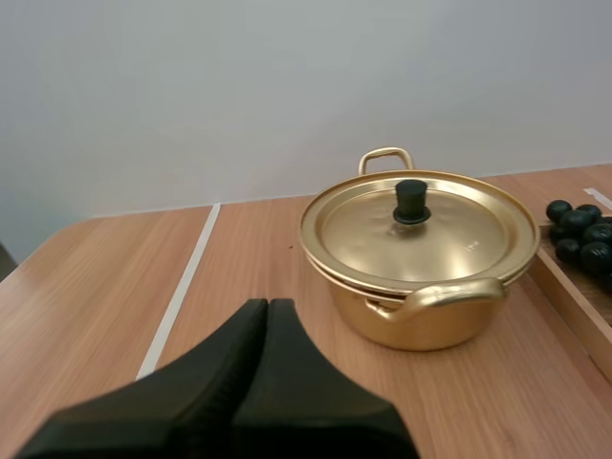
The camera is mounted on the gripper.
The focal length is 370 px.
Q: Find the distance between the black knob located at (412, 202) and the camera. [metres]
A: 0.261 m
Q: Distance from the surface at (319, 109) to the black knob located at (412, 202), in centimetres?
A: 22.4 cm
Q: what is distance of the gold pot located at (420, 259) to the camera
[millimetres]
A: 241 mm
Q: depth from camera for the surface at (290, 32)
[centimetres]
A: 39.3 cm
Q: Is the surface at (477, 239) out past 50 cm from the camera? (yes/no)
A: no
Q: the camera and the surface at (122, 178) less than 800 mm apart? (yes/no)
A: yes
